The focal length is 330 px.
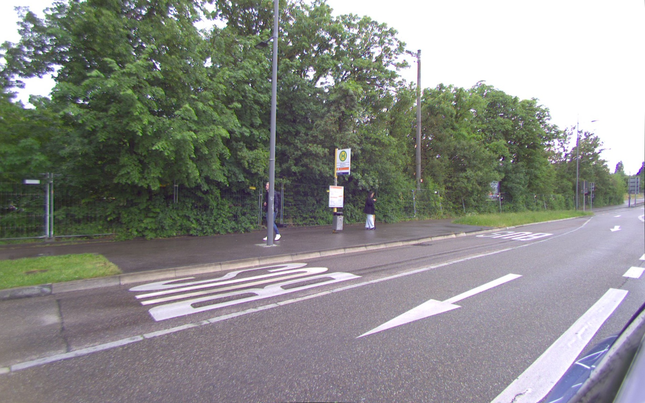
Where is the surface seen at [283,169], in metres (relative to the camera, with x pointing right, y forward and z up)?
(-1.64, 15.59, 1.29)

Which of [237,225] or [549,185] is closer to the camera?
[237,225]

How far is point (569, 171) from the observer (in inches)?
1932

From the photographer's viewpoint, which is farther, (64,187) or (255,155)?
(255,155)

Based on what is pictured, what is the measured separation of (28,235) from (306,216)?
1020cm

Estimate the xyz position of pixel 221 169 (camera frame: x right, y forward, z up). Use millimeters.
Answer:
(-3603, 12453, 1029)

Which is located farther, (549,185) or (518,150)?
(549,185)

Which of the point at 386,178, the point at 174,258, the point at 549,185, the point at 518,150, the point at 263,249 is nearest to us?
the point at 174,258

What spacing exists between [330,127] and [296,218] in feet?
14.6

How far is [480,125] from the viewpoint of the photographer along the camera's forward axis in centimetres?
3182

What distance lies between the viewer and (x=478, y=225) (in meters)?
17.8

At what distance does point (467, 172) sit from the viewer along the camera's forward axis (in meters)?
25.9

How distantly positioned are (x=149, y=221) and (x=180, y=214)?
1.08 meters

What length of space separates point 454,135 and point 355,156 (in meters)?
17.4

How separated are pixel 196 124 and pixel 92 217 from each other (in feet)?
14.6

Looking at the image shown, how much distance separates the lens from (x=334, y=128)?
14770 millimetres

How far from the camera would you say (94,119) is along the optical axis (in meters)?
8.73

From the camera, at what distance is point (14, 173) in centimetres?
961

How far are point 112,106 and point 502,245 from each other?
12.8m

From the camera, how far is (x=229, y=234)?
41.3 feet

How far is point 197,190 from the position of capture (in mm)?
12921

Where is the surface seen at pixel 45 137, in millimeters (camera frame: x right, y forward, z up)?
(-9671, 11841, 2050)

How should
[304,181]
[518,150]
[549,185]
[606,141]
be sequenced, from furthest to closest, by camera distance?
[606,141], [549,185], [518,150], [304,181]
